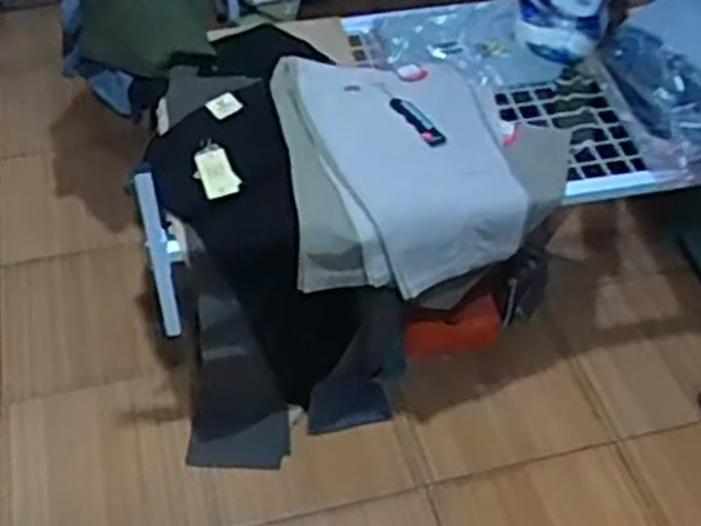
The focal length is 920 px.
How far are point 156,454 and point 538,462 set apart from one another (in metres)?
0.751

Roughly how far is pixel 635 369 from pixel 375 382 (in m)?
0.565

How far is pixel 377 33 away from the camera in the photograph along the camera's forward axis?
1.915 metres

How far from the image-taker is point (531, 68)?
188.2 cm

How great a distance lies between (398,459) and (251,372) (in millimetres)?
348

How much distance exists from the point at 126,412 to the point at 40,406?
16.8cm

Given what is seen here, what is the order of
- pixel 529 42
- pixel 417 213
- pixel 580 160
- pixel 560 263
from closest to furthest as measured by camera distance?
pixel 417 213 < pixel 580 160 < pixel 529 42 < pixel 560 263

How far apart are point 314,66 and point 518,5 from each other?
0.515 metres

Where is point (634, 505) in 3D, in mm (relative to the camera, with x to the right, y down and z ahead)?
(541, 462, 1769)

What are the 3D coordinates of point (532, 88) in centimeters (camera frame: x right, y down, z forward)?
(36.6, -35.1, 185.9)

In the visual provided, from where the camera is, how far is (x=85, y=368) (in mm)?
1987

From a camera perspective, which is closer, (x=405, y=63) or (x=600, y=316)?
(x=405, y=63)

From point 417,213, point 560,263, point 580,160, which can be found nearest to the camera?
point 417,213

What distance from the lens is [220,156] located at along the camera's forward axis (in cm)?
160.2

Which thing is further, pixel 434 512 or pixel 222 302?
pixel 434 512

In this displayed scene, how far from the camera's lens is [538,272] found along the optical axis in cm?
204.4

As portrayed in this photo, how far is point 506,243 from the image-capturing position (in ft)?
5.432

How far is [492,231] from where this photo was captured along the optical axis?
1635 mm

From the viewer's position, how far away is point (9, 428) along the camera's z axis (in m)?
1.763

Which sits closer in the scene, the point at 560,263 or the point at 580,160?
the point at 580,160

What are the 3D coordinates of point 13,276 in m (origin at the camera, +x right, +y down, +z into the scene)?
(-0.778, 0.030, 2.095)

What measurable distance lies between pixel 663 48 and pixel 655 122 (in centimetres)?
14.6

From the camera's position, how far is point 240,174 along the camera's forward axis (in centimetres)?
157.8
